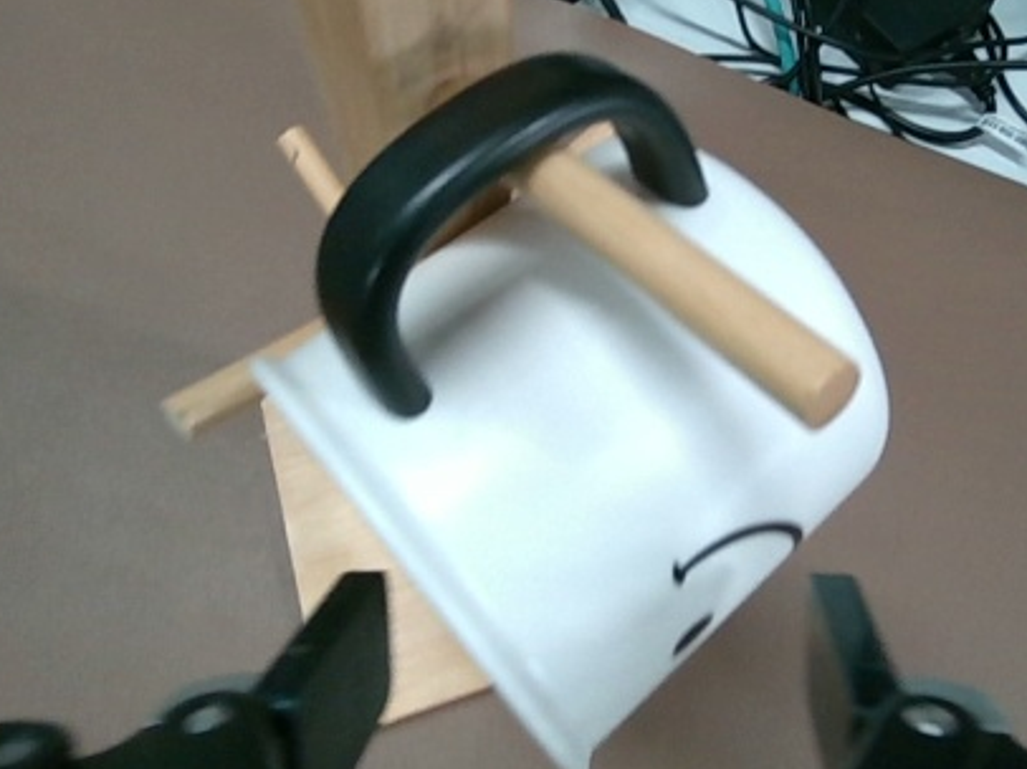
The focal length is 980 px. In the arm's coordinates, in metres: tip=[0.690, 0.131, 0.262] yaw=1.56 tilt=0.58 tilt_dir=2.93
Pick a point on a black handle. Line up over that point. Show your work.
Black handle: pixel (529, 104)
Spot straight below the gripper: (596, 649)
Gap right in the picture ≈ -0.015 m
Gap up in the picture ≈ 0.063 m
Picture right, in the arm's axes = (cos(yaw), sin(yaw)) = (cos(1.56), sin(1.56)) = (0.011, 1.000)
Picture up, in the arm's axes = (-sin(yaw), cos(yaw)) = (-1.000, 0.011)
Move = gap right × picture right + gap up × picture up = -0.015 × (0.011, 1.000) + 0.063 × (-1.000, 0.011) = (-0.063, -0.014) m
New position = tip + move = (0.690, 0.131) + (-0.063, -0.014) = (0.627, 0.117) m
Length of the move = √((-0.063)² + (-0.014)²) = 0.065 m
Lined up before moving (within 0.02 m)? 0.065 ≥ 0.02, so no
